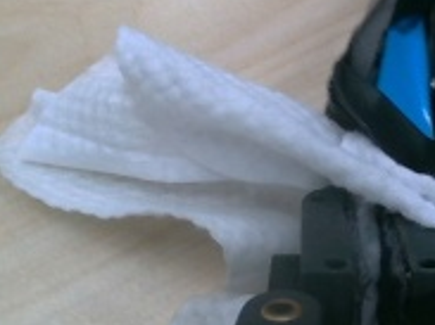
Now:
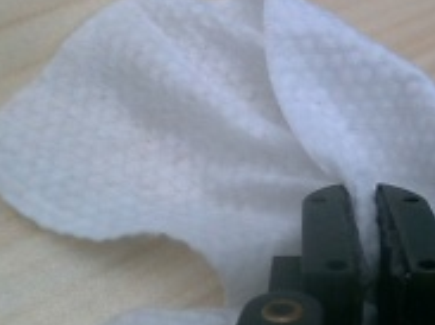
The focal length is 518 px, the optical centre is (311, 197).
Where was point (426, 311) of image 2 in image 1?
on the gripper
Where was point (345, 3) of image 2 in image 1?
out of view
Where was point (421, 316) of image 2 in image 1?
on the gripper
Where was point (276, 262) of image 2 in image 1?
on the gripper
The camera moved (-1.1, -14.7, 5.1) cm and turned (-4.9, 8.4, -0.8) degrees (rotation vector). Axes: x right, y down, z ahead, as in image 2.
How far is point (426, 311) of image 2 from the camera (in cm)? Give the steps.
In image 1: it moves with the camera, so can't triangulate
Depth by eye ≈ 7.1 cm
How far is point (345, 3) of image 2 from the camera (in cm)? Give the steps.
In image 1: out of view, so can't triangulate
Depth by eye ≈ 15.0 cm
